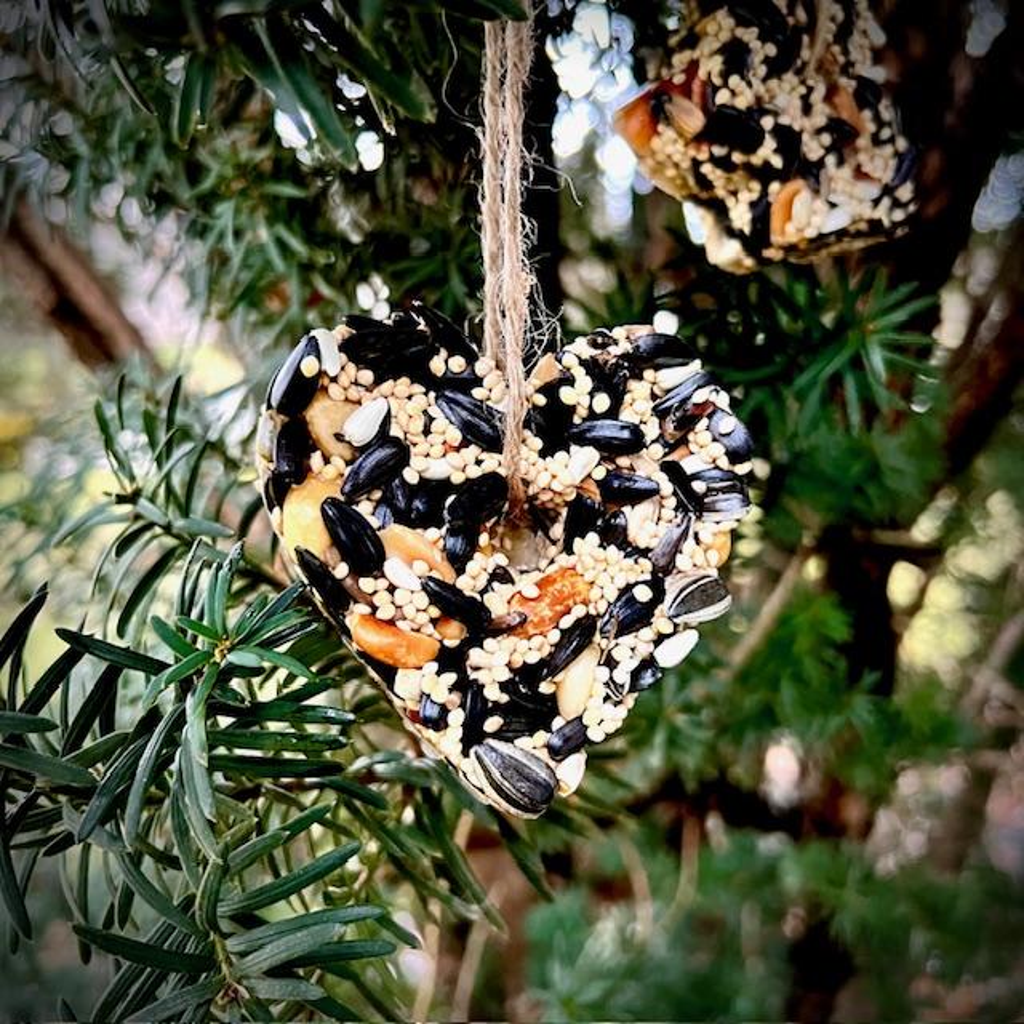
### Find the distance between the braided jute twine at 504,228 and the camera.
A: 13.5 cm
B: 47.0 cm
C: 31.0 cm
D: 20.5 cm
D

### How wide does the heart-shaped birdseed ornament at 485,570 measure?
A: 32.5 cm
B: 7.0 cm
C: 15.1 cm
B

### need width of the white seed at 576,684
0.5 cm

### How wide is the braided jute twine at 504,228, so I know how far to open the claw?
0.7 cm

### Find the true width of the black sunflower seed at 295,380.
0.6 cm

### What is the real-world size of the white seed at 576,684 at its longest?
1.1 cm

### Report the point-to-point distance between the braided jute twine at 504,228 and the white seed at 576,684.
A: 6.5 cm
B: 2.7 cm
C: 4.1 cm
A

